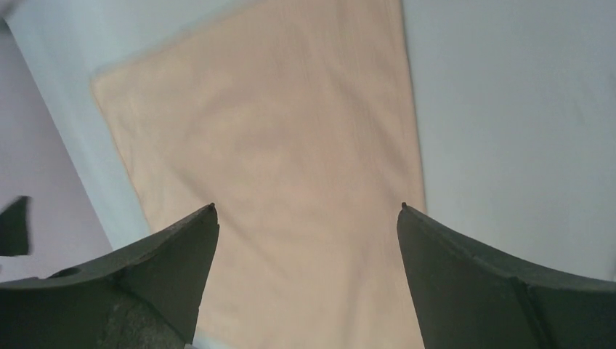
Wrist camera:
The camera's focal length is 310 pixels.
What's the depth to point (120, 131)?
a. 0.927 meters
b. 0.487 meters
b. 0.487 meters

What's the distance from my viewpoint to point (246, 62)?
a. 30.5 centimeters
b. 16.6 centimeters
a. 30.5 centimeters

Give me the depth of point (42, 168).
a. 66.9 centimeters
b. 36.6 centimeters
a. 66.9 centimeters

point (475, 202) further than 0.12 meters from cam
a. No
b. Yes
b. Yes

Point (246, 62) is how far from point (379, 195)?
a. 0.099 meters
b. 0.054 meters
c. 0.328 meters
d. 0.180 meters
d. 0.180 meters

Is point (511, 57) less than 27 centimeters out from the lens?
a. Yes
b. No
a. Yes

